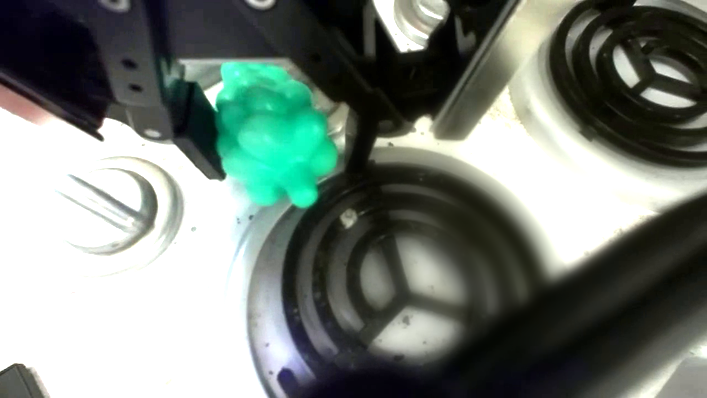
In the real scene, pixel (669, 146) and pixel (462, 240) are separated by 10.9 cm, point to point.
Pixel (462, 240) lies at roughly 16.3 cm from the camera.
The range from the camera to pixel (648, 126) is 18.6 cm.
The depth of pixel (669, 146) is 18.4 cm.
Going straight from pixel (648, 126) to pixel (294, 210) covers 16.5 cm.
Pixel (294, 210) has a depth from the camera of 16.2 cm.
